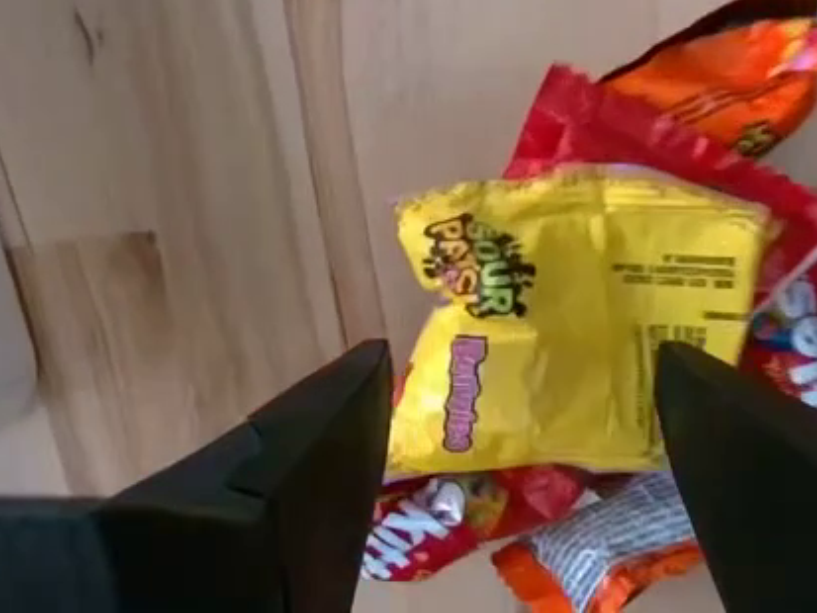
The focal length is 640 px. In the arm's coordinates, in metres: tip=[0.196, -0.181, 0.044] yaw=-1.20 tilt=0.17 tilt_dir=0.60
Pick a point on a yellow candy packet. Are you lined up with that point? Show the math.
Yellow candy packet: at (590, 265)
Going straight down, the gripper lands at: (529, 356)
Gap right in the picture: about 0.012 m
Gap up in the picture: about 0.015 m
Picture right, in the arm's axes = (cos(yaw), sin(yaw)) = (cos(-1.20), sin(-1.20)) = (0.362, -0.932)
Picture up, in the arm's axes = (-sin(yaw), cos(yaw)) = (0.932, 0.362)
Move = gap right * picture right + gap up * picture up = 0.012 * (0.362, -0.932) + 0.015 * (0.932, 0.362) = (0.018, -0.006) m
Target = tip + move = (0.196, -0.181) + (0.018, -0.006) = (0.214, -0.187) m
Length of the move = sqrt(0.018^2 + (-0.006)^2) = 0.019 m
Lined up (within 0.02 m)? 0.019 < 0.02, so yes
